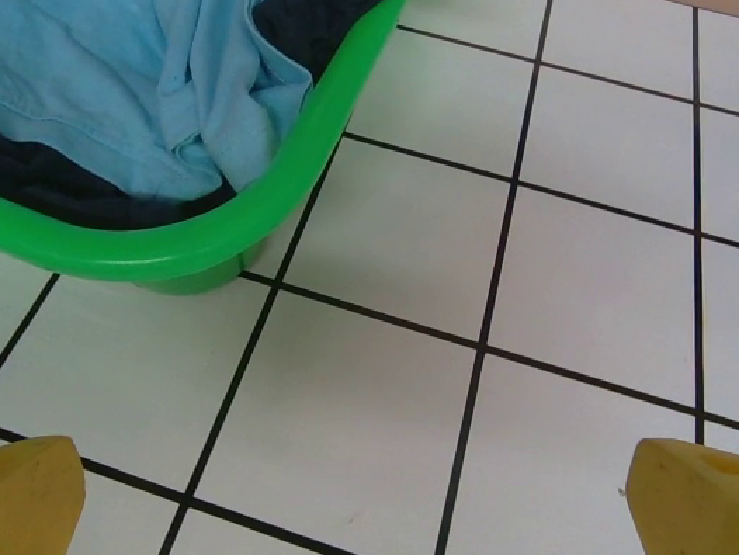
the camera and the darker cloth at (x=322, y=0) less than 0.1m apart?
no
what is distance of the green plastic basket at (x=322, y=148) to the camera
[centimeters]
18cm
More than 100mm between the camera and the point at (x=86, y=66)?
yes
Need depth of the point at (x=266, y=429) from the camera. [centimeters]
23cm
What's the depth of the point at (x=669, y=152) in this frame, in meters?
0.32m
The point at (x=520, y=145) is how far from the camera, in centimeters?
32cm
